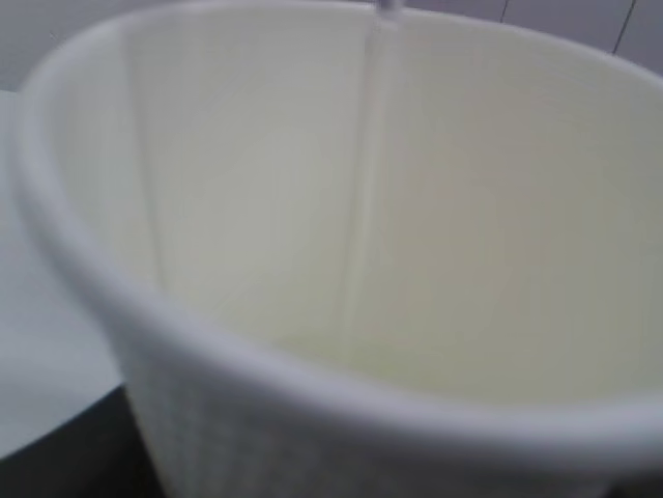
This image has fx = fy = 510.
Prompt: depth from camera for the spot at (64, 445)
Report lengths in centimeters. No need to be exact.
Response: 7 cm

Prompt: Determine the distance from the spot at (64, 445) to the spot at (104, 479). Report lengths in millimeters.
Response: 9 mm

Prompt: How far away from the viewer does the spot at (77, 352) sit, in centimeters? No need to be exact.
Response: 24 cm

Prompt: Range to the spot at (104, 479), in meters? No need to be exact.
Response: 0.08 m

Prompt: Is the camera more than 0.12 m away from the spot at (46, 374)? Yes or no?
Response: yes

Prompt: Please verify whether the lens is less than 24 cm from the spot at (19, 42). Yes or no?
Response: no

